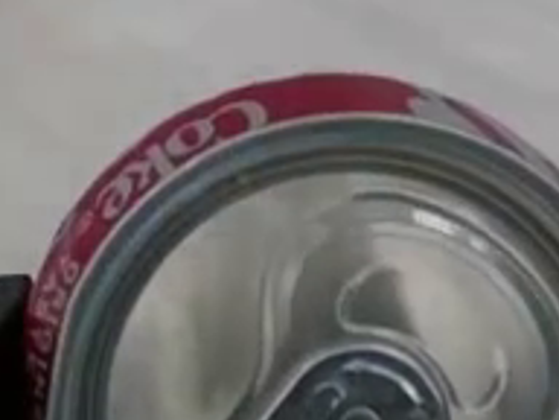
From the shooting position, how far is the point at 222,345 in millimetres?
84

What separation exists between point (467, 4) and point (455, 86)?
2.0 cm

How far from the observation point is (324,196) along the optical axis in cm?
8.5

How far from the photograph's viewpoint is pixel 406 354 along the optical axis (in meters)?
0.08

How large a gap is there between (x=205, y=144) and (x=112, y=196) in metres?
0.01

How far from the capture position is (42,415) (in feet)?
0.28

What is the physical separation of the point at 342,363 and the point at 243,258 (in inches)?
0.50

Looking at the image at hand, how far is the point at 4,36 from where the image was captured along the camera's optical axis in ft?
0.78

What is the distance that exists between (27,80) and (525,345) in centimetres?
18.0

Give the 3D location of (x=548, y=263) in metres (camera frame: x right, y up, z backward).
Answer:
(0.024, -0.005, -0.086)

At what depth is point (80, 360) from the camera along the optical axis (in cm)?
8.4

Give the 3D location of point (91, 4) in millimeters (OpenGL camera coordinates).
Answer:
(-47, 52, -236)

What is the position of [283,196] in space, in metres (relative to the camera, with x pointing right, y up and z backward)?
(0.000, 0.001, -0.085)

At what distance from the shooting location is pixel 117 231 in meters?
0.08

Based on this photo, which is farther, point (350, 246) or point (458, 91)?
point (458, 91)

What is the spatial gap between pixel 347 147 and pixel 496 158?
0.53 inches

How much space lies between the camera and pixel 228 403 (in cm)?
8.4

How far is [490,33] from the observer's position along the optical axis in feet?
0.76
